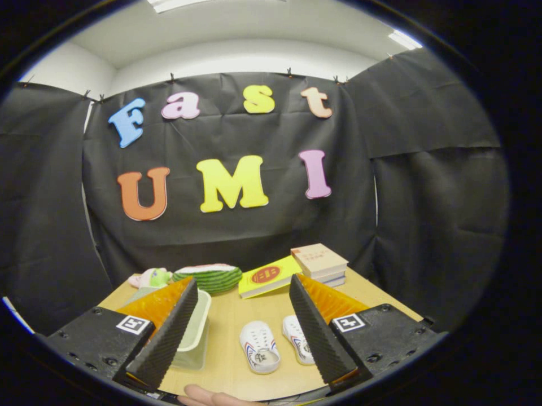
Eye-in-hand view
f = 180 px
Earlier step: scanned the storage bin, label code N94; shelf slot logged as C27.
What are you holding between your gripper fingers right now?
Nothing
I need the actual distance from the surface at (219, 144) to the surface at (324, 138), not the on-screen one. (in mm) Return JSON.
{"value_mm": 637}
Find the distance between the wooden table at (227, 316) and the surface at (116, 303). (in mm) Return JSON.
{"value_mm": 500}
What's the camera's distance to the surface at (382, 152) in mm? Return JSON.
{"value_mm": 950}
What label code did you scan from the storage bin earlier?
The label code scanned from the storage bin was N94.
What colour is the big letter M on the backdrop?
Yellow
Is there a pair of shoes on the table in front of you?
Yes, a pair of small shoes is on the table.
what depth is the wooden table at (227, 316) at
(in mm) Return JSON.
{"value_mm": 511}
